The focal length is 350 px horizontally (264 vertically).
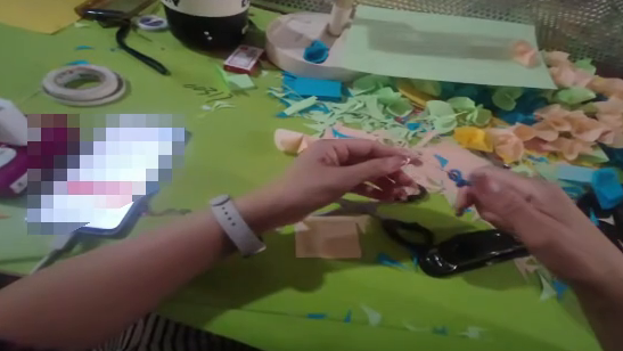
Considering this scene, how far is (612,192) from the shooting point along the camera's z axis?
39.6cm

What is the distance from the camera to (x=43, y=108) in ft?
1.352

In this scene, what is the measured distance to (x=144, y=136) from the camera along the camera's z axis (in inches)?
15.41

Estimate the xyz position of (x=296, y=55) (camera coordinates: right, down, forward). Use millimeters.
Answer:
(-20, -219, 470)

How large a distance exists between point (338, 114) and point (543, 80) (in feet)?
0.953

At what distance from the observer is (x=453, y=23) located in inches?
20.56

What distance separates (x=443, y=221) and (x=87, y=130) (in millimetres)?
417

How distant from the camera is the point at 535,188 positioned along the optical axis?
0.224 metres

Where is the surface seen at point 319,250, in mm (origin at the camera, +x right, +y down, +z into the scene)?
(9, 89, 339)

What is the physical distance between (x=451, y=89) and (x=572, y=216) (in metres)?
0.342

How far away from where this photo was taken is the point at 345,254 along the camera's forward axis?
0.340m

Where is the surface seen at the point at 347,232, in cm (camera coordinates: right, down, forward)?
(3.6, 7.2, 35.3)

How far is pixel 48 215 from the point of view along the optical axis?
31.4 cm

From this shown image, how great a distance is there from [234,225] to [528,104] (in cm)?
45.5

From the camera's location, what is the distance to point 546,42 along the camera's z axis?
0.528 m

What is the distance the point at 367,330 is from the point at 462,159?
27.3 cm

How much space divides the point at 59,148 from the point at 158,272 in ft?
0.794

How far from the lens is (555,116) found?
1.466 ft
